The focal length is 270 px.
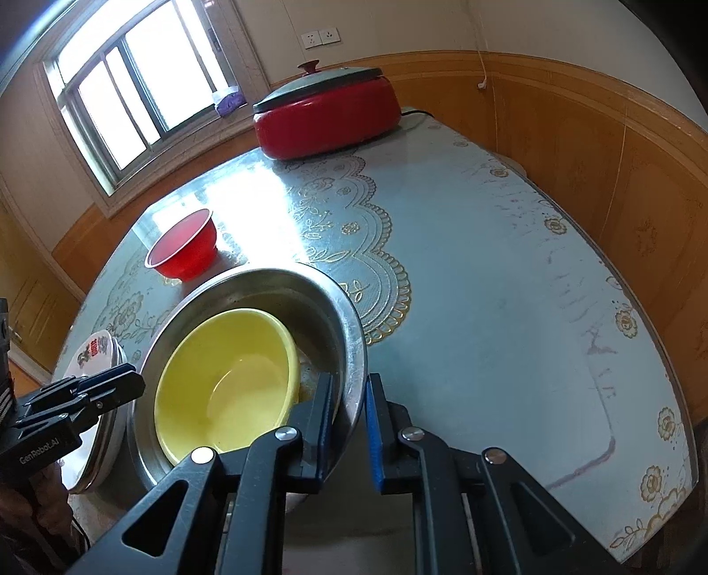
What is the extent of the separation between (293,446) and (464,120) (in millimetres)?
1644

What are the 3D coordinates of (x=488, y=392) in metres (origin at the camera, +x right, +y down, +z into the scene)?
(0.086, 0.052, 0.148)

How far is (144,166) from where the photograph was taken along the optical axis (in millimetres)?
1139

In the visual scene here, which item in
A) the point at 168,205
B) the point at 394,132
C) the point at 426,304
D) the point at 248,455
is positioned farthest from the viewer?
the point at 168,205

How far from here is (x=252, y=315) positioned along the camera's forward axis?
6.73 inches

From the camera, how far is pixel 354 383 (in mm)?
115

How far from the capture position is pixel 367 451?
0.484 ft

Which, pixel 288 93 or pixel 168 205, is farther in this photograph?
pixel 168 205

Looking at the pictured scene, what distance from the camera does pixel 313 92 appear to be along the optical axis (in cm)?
38.5

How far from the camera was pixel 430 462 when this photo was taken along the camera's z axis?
6.5 cm

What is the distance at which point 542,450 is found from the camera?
0.11 metres

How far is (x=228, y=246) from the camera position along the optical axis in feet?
1.14

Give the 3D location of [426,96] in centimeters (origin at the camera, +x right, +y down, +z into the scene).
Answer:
(39.5, -108.9, 104.5)

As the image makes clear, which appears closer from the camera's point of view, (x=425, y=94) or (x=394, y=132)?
(x=394, y=132)

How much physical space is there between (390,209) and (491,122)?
1.47 metres

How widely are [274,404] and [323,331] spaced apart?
0.185 feet

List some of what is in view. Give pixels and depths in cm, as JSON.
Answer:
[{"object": "red bowl", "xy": [184, 252], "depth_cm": 27.7}, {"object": "steel basin", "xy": [266, 276], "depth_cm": 19.1}, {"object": "yellow bowl", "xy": [221, 381], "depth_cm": 18.5}, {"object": "red lidded cooker", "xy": [328, 119], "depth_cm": 41.6}]

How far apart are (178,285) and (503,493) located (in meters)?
0.40
